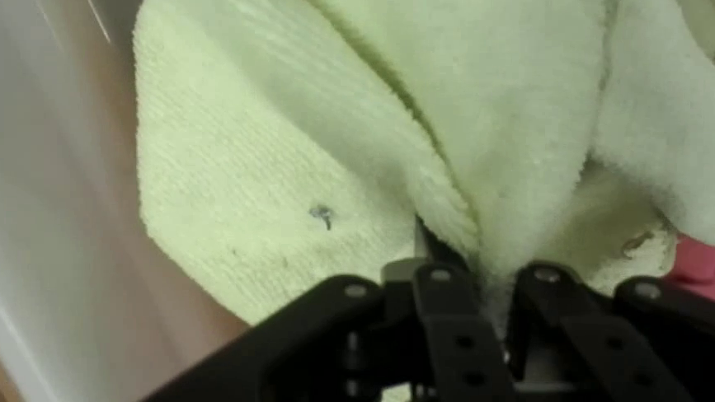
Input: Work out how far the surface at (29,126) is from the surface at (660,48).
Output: 7 in.
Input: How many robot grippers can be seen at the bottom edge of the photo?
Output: There is one gripper at the bottom edge.
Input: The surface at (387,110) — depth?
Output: 6 in.
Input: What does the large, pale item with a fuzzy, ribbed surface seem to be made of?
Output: It seems to be made of a soft, towel-like fabric.
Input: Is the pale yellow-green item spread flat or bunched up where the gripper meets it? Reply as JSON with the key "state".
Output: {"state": "bunched up"}
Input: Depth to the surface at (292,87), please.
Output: 6 in.
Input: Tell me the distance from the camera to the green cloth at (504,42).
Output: 5 in.
